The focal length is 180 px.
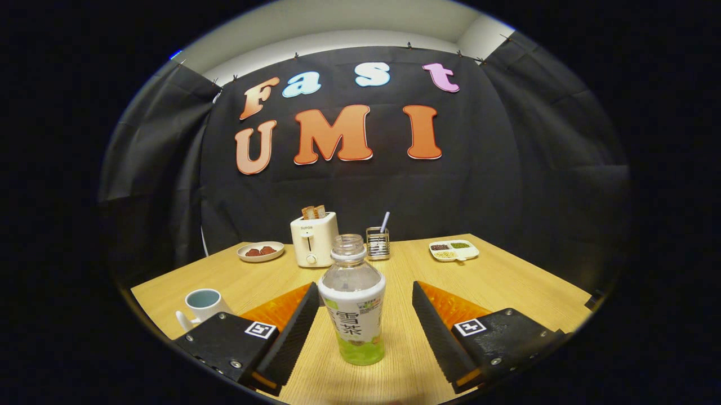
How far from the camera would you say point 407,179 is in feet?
2.291

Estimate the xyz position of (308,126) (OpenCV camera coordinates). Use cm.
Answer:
(-24.4, -41.9, 70.6)

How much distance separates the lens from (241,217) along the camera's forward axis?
80.1 cm

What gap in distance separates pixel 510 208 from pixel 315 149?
92.7 cm

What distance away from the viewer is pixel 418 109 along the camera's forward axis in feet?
2.180

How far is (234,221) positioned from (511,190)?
4.576ft

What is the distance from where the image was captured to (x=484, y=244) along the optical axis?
0.527m

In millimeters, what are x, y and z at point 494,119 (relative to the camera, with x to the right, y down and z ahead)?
(634, -508, 630)

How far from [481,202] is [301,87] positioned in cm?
108.5

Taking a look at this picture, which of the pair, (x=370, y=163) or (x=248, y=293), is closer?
(x=248, y=293)

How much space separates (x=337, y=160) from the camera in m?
0.709

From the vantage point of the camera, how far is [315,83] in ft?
2.325

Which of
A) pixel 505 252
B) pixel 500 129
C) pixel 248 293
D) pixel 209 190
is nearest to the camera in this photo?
pixel 248 293

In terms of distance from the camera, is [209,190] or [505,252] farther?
[209,190]

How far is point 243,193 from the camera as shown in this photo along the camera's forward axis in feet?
2.587

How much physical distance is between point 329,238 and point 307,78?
961 millimetres

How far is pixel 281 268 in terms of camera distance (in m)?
0.457

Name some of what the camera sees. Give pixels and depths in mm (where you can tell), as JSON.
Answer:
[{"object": "divided dish", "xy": [454, 250], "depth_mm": 491}, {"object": "plate", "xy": [260, 251], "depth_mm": 577}, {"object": "wire holder", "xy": [378, 243]}, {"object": "white cup", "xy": [203, 306]}, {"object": "wooden table", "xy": [507, 281], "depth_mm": 286}, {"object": "cream toaster", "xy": [313, 239], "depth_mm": 478}]
